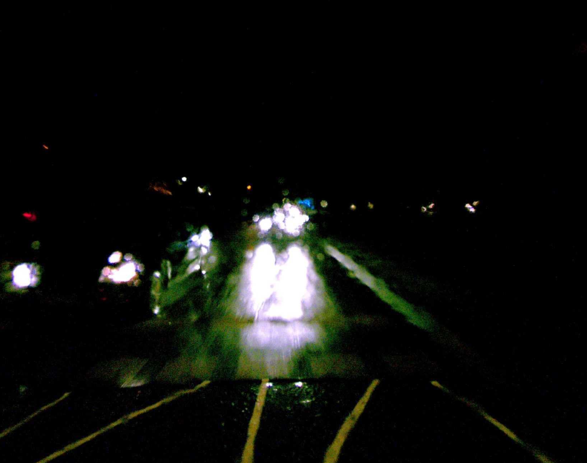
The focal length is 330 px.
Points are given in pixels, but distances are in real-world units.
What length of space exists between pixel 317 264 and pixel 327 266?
1.23ft

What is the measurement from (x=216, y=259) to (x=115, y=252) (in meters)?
6.70

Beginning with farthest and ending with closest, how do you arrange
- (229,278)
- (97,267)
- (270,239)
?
1. (270,239)
2. (229,278)
3. (97,267)

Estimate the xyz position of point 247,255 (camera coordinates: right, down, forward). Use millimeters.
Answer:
(-1664, 858, 11697)

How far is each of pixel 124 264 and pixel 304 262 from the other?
5698 millimetres

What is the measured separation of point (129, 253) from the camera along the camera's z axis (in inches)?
170

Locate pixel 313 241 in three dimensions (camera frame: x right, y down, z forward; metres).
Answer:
(0.83, 0.42, 14.08)

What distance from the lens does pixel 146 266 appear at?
169 inches

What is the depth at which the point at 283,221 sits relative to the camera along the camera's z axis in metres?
17.5

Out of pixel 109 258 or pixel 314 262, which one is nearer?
pixel 109 258

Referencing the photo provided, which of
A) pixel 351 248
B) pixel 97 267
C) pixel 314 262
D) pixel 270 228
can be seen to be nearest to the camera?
pixel 97 267

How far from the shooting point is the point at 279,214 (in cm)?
1773

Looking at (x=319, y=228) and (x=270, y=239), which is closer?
(x=270, y=239)

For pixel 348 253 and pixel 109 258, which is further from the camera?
pixel 348 253

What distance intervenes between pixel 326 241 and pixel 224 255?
4086 millimetres

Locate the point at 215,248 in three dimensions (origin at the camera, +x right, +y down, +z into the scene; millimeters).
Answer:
(-3322, 754, 13800)

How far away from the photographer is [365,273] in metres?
7.29

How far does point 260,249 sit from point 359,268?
6377mm

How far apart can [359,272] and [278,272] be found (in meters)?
1.94

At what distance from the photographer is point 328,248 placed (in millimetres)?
12384

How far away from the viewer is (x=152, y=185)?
34.5 m

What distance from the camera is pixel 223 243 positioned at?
15763 mm

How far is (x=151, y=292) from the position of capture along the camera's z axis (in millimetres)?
4469
